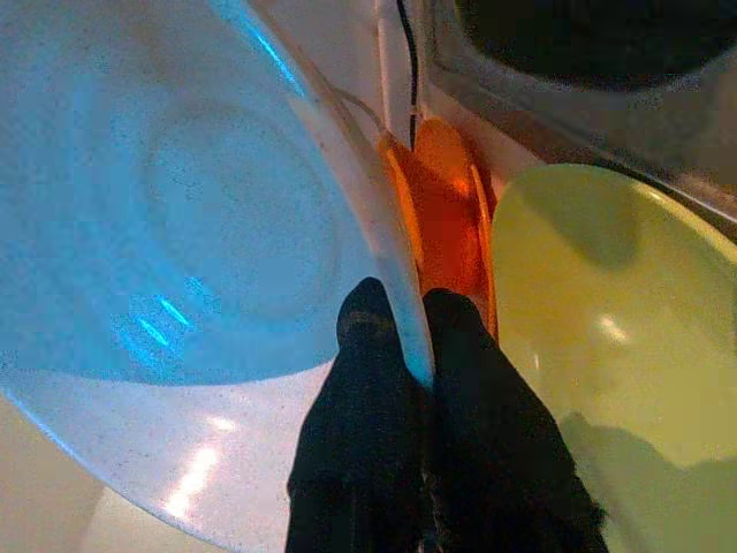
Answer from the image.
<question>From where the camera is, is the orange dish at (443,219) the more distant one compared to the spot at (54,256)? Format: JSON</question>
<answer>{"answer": true}</answer>
